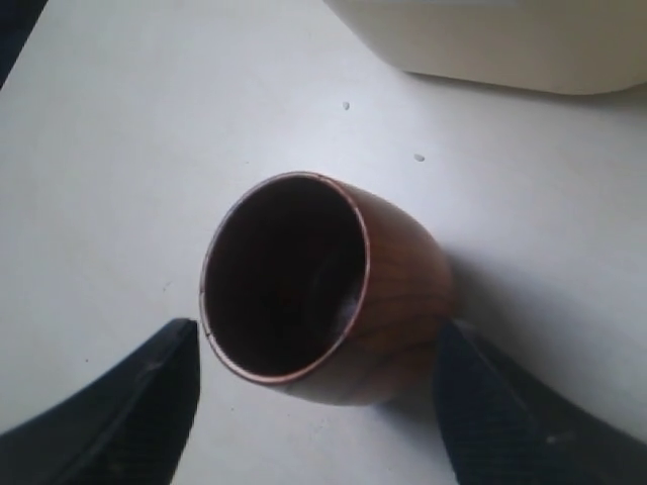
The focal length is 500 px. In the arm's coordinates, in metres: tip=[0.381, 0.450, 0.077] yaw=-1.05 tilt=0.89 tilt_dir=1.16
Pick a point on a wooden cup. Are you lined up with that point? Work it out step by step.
Wooden cup: pixel (327, 288)
Going straight down, the gripper lands at: (362, 357)
Gap right in the image ~ -0.049 m
Gap up in the image ~ 0.033 m
Image right, in the arm's axes = (cos(yaw), sin(yaw)) = (cos(-1.05), sin(-1.05)) = (0.498, -0.867)
Image up, in the arm's axes = (-sin(yaw), cos(yaw)) = (0.867, 0.498)
Move = gap right * image right + gap up * image up = -0.049 * (0.498, -0.867) + 0.033 * (0.867, 0.498) = (0.004, 0.059) m
Target = tip + move = (0.381, 0.450) + (0.004, 0.059) = (0.385, 0.509) m
Length of the move = sqrt(0.004**2 + 0.059**2) = 0.059 m
Lined up (within 0.02 m)? 0.059 >= 0.02, so no
